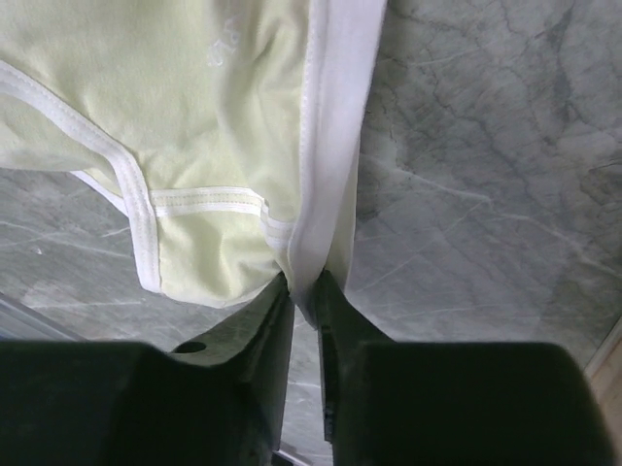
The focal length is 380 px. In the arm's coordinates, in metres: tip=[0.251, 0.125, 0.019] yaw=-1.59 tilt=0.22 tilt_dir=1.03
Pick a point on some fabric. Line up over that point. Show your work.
Fabric: at (210, 116)
Where the gripper would land: (304, 278)
Gap right in the image ≈ -0.027 m
Gap up in the image ≈ 0.063 m
Image right, in the arm's axes = (cos(yaw), sin(yaw)) = (cos(-1.59), sin(-1.59)) = (-0.019, -1.000)
Image up, in the arm's axes = (-sin(yaw), cos(yaw)) = (1.000, -0.019)
Move = gap right × image right + gap up × image up = -0.027 × (-0.019, -1.000) + 0.063 × (1.000, -0.019) = (0.064, 0.026) m
Goal = tip + move = (0.251, 0.125) + (0.064, 0.026) = (0.315, 0.151) m
Length of the move = √(0.064² + 0.026²) = 0.069 m
Lined up already (within 0.02 m)? 0.069 ≥ 0.02, so no
